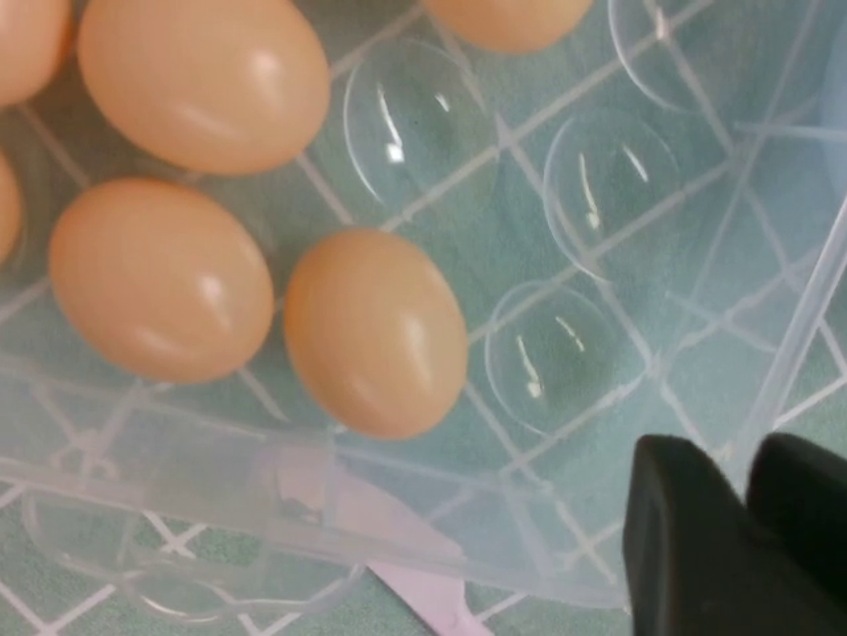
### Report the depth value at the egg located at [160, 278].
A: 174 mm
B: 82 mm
A

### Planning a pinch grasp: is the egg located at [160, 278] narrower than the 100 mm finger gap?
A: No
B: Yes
B

